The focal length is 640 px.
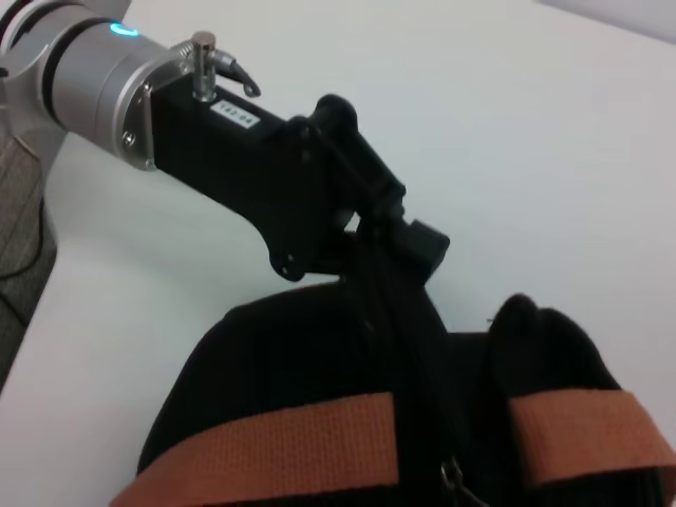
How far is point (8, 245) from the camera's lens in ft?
3.819

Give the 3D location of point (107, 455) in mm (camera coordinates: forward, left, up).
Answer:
(311, 115, -97)

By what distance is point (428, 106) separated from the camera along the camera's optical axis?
1.765ft

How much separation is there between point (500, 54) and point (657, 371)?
33.0 cm

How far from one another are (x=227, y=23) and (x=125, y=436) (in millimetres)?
352

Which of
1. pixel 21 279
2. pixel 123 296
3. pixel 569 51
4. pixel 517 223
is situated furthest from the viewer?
pixel 21 279

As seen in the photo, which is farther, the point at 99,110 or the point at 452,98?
the point at 452,98

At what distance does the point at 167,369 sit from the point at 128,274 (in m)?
0.065

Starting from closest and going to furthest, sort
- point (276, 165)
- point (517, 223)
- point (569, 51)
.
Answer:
1. point (276, 165)
2. point (517, 223)
3. point (569, 51)

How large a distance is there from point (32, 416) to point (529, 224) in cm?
35.4

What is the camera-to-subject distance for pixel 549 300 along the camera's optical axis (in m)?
0.447

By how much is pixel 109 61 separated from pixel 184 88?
0.028 metres

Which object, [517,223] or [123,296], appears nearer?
[123,296]

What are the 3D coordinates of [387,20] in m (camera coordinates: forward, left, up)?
(0.596, -0.039, 0.217)

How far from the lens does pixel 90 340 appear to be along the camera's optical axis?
1.123 ft

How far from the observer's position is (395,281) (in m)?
0.212

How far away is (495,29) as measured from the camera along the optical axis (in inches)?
25.15

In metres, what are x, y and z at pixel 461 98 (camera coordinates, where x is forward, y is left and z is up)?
(0.556, -0.100, 0.135)

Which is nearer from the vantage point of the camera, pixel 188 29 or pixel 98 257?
pixel 98 257

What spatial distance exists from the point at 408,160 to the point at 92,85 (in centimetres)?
29.7

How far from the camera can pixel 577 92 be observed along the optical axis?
1.998ft

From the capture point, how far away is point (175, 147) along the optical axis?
0.778 ft

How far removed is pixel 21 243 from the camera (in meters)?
1.166
